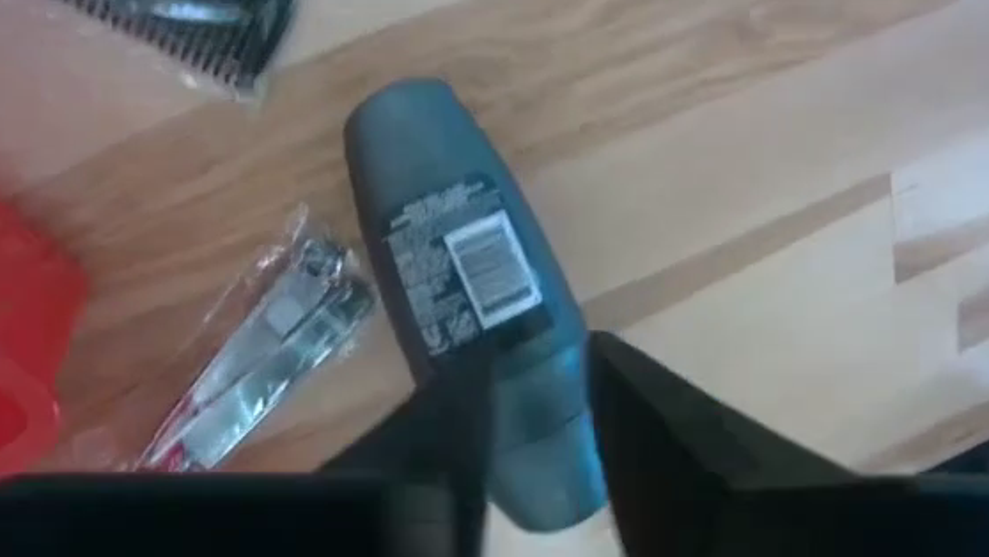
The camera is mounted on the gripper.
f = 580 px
depth reading for the red basket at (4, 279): 4 inches
lateral and vertical TCP move to the red basket: 4 inches to the left / 0 inches up
